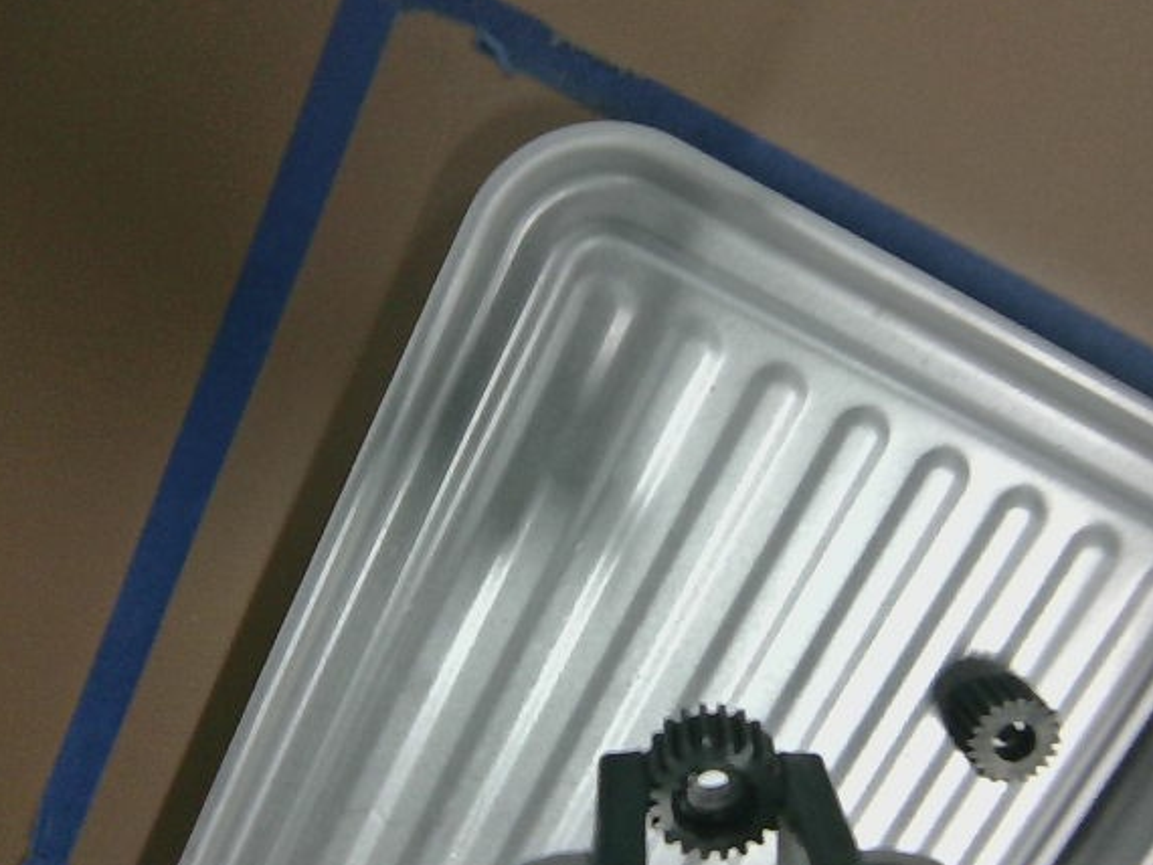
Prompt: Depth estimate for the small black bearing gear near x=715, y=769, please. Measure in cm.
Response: Around 14.8 centimeters.

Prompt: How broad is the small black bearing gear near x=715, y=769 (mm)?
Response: I'd estimate 20 millimeters.

